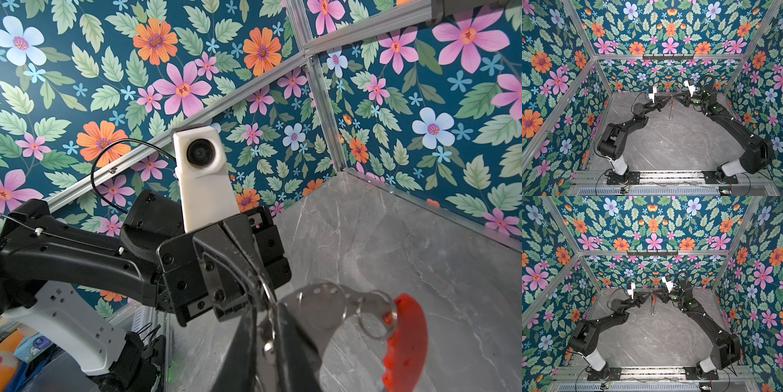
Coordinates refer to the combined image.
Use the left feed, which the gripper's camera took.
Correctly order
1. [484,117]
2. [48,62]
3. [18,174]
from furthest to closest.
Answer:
1. [18,174]
2. [48,62]
3. [484,117]

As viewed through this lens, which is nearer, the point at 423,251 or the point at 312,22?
the point at 423,251

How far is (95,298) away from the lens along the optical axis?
0.737m

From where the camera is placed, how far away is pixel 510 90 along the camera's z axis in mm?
314

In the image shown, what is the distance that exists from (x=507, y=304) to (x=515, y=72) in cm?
32.7

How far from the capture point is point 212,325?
0.555 metres

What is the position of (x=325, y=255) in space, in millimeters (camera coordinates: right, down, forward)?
(165, 140, 562)

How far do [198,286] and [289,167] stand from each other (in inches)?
26.35

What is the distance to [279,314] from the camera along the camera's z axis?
0.085m

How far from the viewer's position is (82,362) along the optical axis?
38.5 cm

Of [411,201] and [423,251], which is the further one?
[411,201]

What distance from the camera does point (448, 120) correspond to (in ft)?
1.364

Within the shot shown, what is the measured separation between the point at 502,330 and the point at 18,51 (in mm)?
1022

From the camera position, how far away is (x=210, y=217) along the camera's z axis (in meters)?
0.188

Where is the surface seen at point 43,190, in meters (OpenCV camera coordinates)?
(-0.570, -0.012, 0.584)

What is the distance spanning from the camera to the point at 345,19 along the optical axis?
1.625ft

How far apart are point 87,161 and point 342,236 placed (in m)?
0.708
